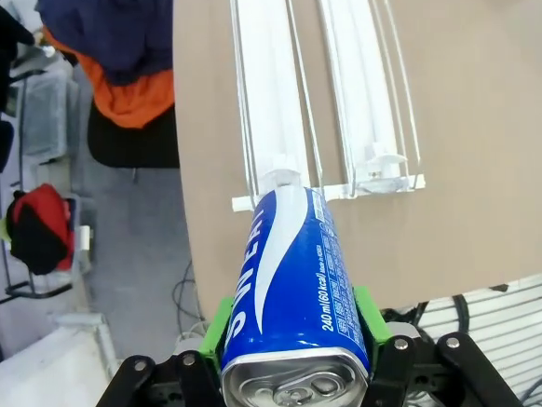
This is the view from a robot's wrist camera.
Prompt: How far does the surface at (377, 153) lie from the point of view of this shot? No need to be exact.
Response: about 36 cm

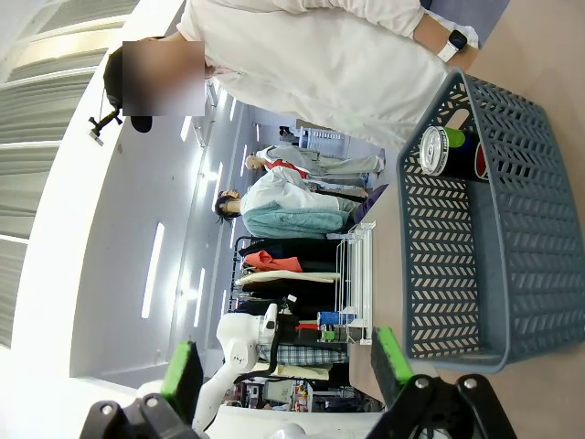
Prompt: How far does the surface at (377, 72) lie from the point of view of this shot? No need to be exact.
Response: about 64 cm

